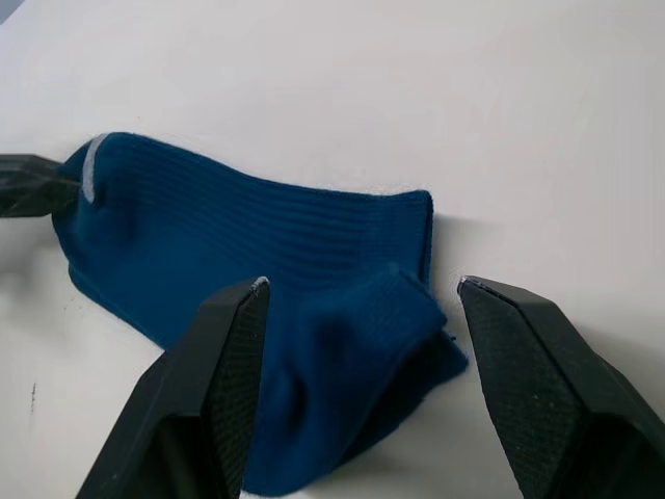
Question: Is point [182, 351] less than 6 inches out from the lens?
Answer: yes

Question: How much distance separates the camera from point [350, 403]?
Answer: 4.2 inches

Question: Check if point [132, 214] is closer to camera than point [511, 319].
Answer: no

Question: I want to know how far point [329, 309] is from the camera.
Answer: 4.9 inches

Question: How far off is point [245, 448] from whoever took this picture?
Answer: 3.0 inches

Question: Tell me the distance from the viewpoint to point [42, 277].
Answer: 8.9 inches

